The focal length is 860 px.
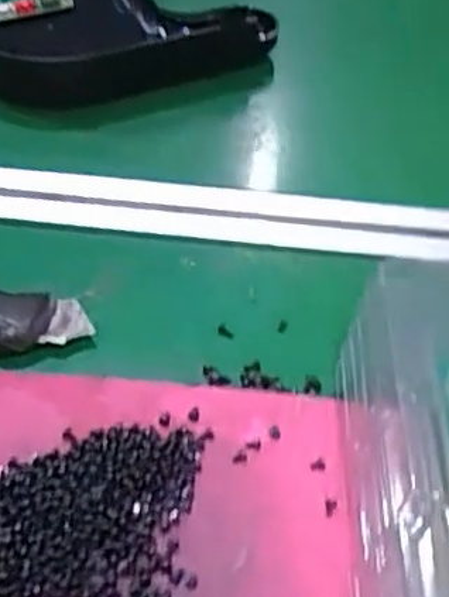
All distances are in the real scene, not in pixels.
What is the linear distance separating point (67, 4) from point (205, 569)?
16.76 inches

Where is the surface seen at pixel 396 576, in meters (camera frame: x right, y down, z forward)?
(0.064, 0.103, 0.333)

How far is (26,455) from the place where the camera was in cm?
37.3

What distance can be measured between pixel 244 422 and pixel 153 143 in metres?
0.220

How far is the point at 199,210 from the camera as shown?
0.492m

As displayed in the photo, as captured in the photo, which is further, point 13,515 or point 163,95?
point 163,95

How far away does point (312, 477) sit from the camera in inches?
14.77

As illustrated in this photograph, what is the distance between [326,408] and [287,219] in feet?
0.437

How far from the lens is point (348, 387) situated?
40.5 cm

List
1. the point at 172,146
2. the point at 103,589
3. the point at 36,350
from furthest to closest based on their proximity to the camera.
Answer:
the point at 172,146 → the point at 36,350 → the point at 103,589

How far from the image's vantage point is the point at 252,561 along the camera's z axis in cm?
35.3

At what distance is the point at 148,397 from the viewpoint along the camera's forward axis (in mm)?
396

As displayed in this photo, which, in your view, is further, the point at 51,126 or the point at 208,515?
the point at 51,126

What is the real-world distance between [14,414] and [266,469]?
0.114 metres

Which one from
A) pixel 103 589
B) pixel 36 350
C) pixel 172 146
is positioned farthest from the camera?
pixel 172 146

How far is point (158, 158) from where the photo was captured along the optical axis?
52.5 cm

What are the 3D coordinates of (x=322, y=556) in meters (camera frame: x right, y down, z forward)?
(0.039, 0.102, 0.354)

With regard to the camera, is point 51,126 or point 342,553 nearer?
point 342,553

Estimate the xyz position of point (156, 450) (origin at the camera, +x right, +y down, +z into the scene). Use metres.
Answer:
(-0.029, 0.065, 0.373)

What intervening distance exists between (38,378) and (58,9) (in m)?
0.323

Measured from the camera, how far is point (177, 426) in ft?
1.265

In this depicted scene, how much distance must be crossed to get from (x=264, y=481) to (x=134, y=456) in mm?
56

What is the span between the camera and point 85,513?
352 millimetres
